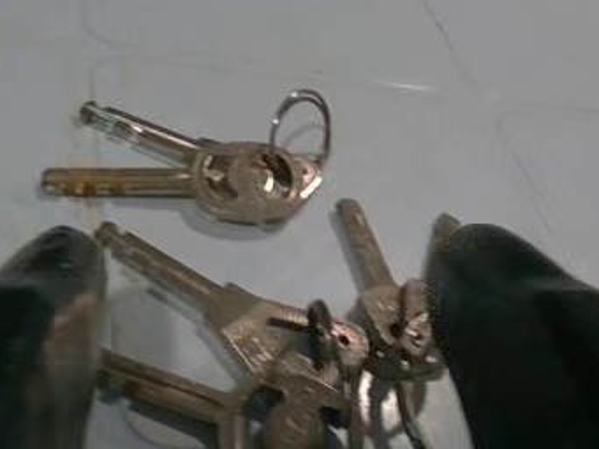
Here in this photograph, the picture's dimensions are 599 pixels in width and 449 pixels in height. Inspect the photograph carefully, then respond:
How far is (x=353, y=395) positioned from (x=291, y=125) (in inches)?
2.78

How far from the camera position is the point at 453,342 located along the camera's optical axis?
104mm

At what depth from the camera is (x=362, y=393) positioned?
130 mm

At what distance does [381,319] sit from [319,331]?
0.014 meters

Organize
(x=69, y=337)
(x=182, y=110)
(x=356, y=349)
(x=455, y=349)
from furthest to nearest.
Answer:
(x=182, y=110)
(x=356, y=349)
(x=455, y=349)
(x=69, y=337)

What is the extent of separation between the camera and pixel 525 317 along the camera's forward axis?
0.262ft

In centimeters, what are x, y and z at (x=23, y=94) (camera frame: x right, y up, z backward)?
(-6.3, 3.0, -15.8)

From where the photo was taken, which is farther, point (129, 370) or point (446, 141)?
point (446, 141)

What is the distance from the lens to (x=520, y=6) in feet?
0.795

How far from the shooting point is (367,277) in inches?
5.83

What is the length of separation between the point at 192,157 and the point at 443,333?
0.234 feet

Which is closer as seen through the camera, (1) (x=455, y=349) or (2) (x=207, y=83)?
(1) (x=455, y=349)

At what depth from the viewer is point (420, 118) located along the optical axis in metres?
0.188

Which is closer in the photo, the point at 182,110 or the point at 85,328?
the point at 85,328

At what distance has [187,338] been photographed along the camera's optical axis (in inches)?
5.04

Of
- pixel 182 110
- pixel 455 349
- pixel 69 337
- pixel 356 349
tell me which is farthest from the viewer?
pixel 182 110

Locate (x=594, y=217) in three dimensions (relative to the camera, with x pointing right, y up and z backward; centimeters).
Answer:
(7.0, 0.2, -18.0)

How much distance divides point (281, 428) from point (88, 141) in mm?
75

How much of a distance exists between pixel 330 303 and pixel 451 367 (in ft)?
0.128

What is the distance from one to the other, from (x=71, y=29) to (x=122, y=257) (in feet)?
0.240

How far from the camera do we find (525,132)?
0.196 metres

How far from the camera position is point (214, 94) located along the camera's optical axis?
17.3cm

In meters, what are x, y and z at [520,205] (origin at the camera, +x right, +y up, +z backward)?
(0.052, 0.005, -0.176)
